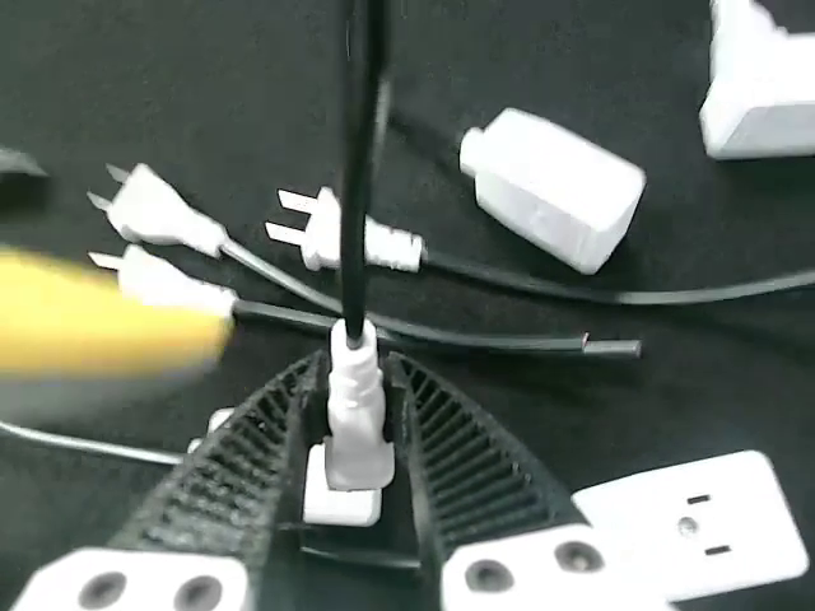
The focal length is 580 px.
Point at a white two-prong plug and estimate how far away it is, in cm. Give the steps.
Position in the image: (350, 404)
Edge pixels: (327, 405), (385, 405)
Span in the image = 385 - 327 = 58 px
Real span ≈ 1.2 cm
Depth = focal length * real span / span in the image = 580 * 1.2 / 58 = 12.0 cm
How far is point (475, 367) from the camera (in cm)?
17.8
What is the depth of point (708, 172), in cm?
19.0
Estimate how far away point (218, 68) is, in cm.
24.0
